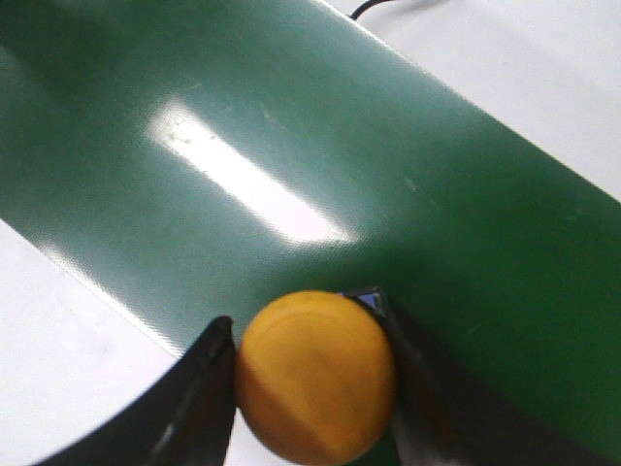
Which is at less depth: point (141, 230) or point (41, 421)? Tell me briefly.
The nearer one is point (141, 230).

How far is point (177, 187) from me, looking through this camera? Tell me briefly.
Estimated at 0.192 m.

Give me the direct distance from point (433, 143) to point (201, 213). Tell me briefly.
My estimate is 0.095 m.

